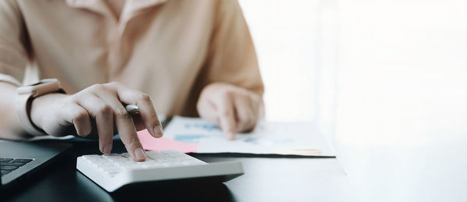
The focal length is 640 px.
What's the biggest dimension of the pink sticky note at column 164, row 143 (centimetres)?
The object referred to as the pink sticky note at column 164, row 143 is roughly 7.7 cm long.
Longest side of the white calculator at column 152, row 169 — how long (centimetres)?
From one end to the other, the white calculator at column 152, row 169 is roughly 16.2 cm.
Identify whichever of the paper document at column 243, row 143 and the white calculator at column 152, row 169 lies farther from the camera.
Of the pair the paper document at column 243, row 143 and the white calculator at column 152, row 169, the one farther out is the paper document.
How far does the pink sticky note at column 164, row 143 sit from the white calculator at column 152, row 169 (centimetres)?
The white calculator at column 152, row 169 and the pink sticky note at column 164, row 143 are 25.4 cm apart.
